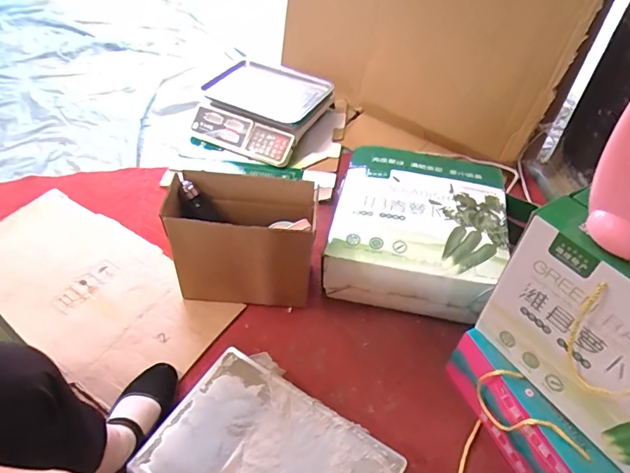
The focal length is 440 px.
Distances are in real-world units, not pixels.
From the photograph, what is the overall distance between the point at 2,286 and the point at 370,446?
846 millimetres

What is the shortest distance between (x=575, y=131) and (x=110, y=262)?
4.010ft

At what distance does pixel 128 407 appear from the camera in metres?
0.735

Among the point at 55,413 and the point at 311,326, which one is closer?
the point at 55,413

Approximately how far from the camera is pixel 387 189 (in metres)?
0.969

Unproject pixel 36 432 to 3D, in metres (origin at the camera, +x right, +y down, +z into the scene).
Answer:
(-0.254, 0.178, 0.406)

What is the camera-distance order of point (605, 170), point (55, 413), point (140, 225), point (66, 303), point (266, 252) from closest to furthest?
point (55, 413)
point (605, 170)
point (266, 252)
point (66, 303)
point (140, 225)

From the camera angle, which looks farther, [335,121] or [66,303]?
[335,121]

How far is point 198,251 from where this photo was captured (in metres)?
0.824

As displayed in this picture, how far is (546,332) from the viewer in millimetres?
641

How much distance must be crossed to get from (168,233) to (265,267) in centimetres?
19.3

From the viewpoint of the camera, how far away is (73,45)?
1.926 metres

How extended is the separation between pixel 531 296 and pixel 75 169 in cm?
120.6

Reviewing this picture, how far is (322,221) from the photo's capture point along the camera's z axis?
3.715 ft

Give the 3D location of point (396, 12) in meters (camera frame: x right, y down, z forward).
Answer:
(0.249, -0.680, 1.351)

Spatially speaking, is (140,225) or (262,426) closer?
(262,426)

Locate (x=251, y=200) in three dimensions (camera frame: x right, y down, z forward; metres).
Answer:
(-0.127, -0.071, 0.885)

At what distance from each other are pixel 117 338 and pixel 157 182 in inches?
18.85

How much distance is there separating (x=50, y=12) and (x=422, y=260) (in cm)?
201.2

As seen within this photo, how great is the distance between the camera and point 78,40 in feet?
6.308

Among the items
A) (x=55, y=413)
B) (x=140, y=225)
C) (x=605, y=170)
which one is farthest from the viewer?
(x=140, y=225)

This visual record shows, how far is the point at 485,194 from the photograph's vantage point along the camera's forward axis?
0.969 meters

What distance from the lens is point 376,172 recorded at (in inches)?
40.04
